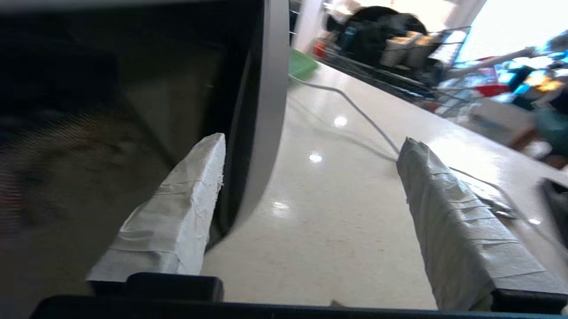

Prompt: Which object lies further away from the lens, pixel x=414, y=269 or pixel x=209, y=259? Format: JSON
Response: {"estimate": "pixel x=414, y=269"}

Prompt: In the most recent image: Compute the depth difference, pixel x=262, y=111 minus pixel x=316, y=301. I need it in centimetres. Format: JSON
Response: {"estimate_cm": -13.0}

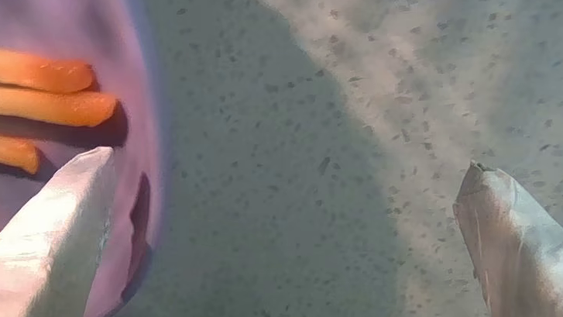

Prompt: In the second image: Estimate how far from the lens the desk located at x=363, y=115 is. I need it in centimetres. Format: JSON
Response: {"estimate_cm": 19.6}

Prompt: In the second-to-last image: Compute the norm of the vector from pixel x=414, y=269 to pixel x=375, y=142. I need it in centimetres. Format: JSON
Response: {"estimate_cm": 25.9}

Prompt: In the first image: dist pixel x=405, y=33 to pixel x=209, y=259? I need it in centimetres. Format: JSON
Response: {"estimate_cm": 125.0}

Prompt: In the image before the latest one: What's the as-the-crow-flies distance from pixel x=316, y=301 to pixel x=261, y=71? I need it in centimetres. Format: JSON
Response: {"estimate_cm": 25.4}

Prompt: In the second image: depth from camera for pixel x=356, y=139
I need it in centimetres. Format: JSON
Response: {"estimate_cm": 20.1}

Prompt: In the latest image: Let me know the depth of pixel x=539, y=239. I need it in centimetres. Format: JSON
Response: {"estimate_cm": 10.0}

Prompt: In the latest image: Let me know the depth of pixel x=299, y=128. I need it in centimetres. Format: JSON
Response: {"estimate_cm": 20.5}

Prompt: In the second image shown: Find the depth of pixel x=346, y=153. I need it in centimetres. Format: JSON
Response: {"estimate_cm": 20.4}

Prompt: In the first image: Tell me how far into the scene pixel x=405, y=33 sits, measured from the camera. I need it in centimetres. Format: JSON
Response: {"estimate_cm": 119.8}

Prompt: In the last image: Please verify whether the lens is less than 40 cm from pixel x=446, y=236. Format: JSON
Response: {"estimate": true}

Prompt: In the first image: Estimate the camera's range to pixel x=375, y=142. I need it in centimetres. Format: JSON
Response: {"estimate_cm": 56.6}

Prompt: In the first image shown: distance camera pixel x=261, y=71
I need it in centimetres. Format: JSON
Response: {"estimate_cm": 16.4}

